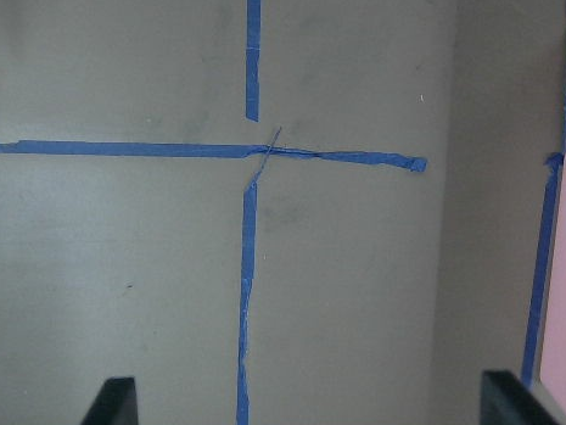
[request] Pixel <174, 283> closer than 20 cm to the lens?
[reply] no
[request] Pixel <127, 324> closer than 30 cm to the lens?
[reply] no
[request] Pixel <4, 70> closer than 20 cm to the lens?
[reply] no
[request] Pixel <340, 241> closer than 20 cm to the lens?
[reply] no
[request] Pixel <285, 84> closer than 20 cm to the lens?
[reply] no
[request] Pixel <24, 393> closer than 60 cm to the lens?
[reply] yes
